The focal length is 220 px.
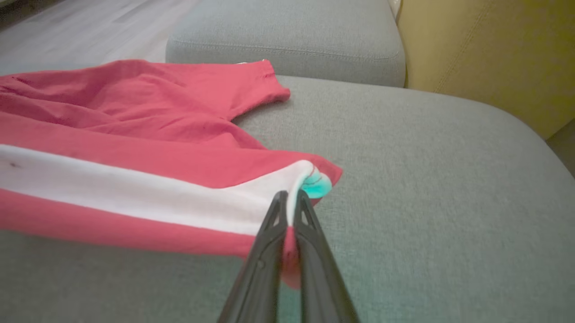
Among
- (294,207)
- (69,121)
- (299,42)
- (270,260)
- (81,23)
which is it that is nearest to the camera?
(270,260)

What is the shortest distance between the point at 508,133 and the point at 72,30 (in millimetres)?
2119

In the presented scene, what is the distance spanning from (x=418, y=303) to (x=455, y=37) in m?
0.431

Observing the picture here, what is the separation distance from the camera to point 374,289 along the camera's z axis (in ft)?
0.509

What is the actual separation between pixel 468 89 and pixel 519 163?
21.5cm

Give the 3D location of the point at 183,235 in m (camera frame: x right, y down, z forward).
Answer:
(-0.058, 0.031, 0.123)

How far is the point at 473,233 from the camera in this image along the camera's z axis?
181 mm

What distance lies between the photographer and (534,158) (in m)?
0.250

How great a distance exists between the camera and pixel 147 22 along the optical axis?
1340 mm

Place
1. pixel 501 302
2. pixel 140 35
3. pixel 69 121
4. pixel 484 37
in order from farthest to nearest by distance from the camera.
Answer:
1. pixel 140 35
2. pixel 484 37
3. pixel 69 121
4. pixel 501 302

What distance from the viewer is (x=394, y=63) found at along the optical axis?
462mm

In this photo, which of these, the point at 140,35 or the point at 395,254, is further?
the point at 140,35

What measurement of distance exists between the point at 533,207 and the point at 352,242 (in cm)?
19.2

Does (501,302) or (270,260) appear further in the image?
(501,302)

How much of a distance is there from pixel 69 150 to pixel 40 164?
3.1 centimetres

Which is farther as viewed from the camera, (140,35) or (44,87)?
(140,35)

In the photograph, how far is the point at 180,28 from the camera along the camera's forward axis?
48.9 centimetres

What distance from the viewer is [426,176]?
0.702 feet

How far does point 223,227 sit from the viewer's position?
121 mm

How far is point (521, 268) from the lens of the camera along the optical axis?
167 mm

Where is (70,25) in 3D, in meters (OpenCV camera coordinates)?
(-1.418, -1.004, 1.346)

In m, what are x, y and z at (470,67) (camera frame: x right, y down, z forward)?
(0.308, -0.191, 0.362)

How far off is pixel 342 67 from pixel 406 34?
23.7 centimetres
